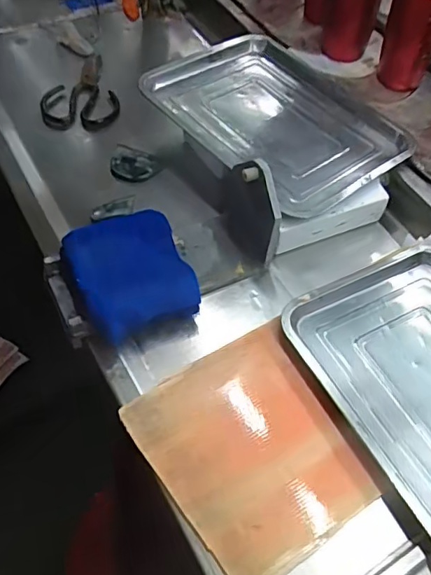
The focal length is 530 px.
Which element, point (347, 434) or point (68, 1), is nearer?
point (347, 434)

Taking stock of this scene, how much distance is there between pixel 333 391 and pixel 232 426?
0.384ft

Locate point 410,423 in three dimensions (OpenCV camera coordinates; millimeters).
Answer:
(207, 145, 546)

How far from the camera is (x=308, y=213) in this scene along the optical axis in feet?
2.201

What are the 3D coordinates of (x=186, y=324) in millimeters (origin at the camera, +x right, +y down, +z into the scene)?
(-33, 43, 606)

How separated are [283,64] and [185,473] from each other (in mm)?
672

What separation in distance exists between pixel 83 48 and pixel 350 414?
29.64 inches

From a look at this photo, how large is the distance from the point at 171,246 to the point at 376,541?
380 mm

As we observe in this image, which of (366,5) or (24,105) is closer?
(366,5)

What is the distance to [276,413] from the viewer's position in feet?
1.797

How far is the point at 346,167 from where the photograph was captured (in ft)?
2.330

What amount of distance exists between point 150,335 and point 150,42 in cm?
68.2

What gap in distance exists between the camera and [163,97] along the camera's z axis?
782 millimetres

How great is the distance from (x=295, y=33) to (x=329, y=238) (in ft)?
1.469

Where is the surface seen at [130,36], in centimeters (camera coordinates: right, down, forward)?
(-15.7, -46.7, 100.7)

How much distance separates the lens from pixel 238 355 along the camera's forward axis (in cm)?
58.2

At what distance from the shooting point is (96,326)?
56.6cm

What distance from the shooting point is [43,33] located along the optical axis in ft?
3.280

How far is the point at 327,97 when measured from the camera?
82.0cm

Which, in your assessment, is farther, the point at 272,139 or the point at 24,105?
the point at 24,105

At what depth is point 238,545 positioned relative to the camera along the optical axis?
0.457 meters

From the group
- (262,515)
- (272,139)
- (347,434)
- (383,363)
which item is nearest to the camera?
(262,515)

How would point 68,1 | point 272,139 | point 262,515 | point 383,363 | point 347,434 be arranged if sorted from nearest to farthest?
point 262,515
point 347,434
point 383,363
point 272,139
point 68,1
